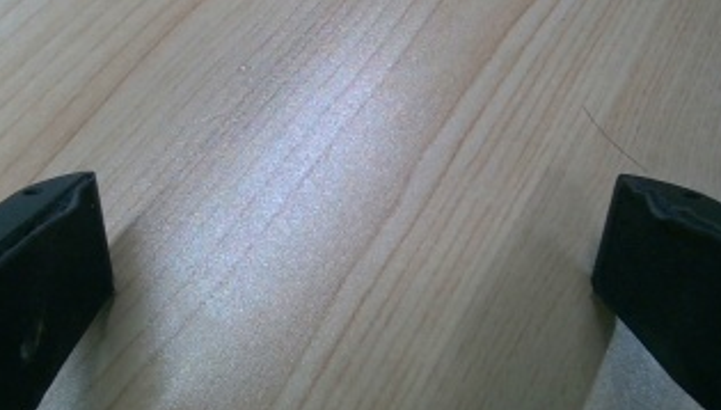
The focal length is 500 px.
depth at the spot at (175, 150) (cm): 10.5
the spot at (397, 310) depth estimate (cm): 9.6
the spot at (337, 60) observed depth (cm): 11.7
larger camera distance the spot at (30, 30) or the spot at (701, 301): spot at (30, 30)
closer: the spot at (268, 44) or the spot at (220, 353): spot at (220, 353)
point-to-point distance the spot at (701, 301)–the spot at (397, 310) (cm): 4.7
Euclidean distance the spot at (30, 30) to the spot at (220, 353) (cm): 9.1
